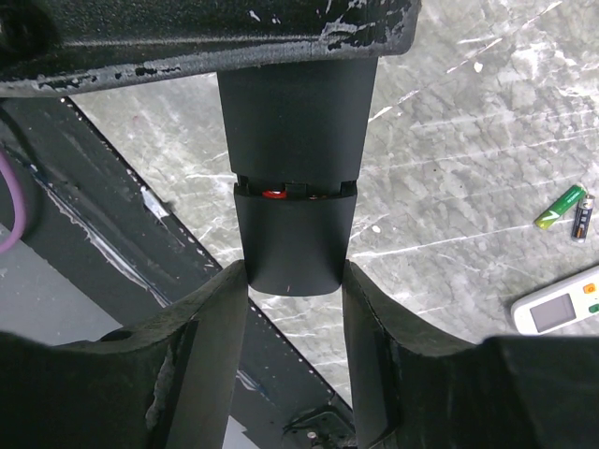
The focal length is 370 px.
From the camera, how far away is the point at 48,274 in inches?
12.71

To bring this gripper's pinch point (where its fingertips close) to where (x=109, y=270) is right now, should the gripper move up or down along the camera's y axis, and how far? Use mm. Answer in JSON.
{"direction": "down", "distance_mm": 24}

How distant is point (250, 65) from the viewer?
7.2 centimetres

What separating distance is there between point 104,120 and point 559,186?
36.1 cm

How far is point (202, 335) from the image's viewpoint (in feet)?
0.283

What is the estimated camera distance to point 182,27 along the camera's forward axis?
0.068 m

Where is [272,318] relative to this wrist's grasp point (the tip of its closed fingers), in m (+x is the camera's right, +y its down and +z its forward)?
(-0.027, 0.075, 0.208)

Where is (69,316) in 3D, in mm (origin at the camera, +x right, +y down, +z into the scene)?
(-224, 89, 345)

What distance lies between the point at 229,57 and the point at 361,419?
0.088 meters

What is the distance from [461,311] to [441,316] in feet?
0.067

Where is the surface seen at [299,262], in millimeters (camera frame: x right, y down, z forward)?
(-2, 14, 132)

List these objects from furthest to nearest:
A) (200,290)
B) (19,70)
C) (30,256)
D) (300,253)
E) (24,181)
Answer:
(30,256), (24,181), (300,253), (200,290), (19,70)

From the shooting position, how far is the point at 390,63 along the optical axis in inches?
10.00

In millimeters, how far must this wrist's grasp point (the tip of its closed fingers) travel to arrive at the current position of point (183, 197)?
179

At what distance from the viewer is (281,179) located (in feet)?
0.355

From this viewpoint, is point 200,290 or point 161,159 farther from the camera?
point 161,159

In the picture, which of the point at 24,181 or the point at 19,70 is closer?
the point at 19,70

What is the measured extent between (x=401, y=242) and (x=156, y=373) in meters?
0.282

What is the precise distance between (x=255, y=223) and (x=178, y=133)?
0.182 m

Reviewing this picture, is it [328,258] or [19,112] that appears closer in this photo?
[328,258]

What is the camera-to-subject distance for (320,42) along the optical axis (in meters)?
0.070

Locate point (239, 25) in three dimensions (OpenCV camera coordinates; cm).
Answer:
(-1.3, -3.7, 6.8)

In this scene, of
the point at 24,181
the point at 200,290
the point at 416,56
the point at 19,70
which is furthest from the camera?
the point at 24,181

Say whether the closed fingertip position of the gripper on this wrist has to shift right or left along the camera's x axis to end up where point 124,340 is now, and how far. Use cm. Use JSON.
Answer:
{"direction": "left", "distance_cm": 2.9}

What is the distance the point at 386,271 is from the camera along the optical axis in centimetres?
33.6

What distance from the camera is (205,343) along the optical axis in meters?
0.088

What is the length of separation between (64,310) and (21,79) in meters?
0.347
